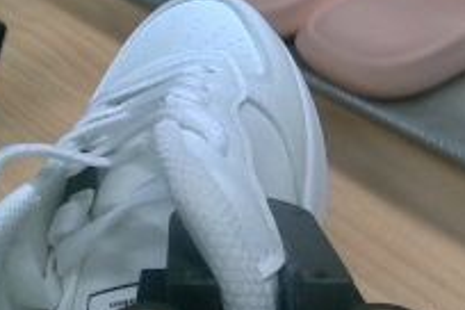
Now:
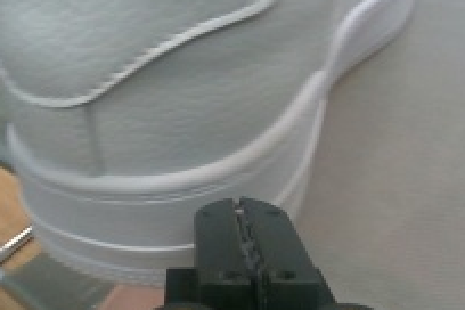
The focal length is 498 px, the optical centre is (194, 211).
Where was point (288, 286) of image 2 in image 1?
on the gripper
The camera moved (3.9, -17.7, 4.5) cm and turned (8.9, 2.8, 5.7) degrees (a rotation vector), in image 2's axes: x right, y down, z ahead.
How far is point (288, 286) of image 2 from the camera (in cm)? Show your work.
Match in image 1: it moves with the camera, so can't triangulate
Estimated depth ~ 7.9 cm
